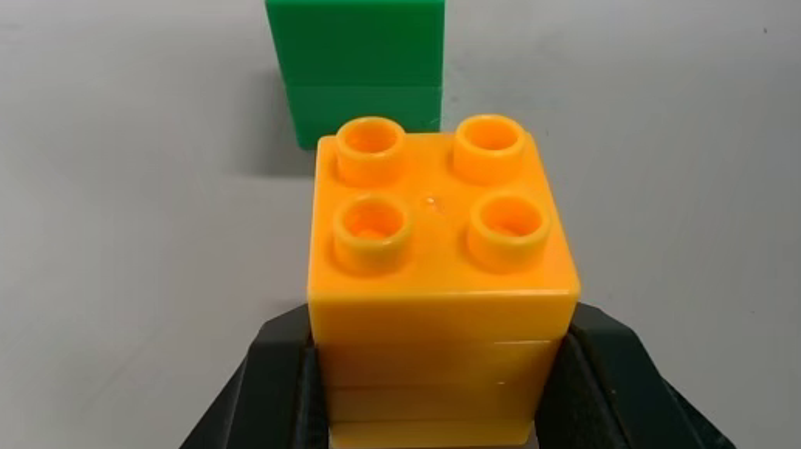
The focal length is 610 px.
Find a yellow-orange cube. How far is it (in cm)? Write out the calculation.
Pixel: (440, 288)
Edge pixels: (307, 285), (578, 278)
Apparent size = √((578 − 307)² + (285 − 278)²) = 271 px
Real size ≈ 3.3 cm
Distance = focal length × real size ÷ apparent size = 610 × 3.3 ÷ 271 = 7.4 cm
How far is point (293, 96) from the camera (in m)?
0.122
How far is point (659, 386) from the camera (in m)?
0.068
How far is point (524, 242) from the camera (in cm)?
7.2
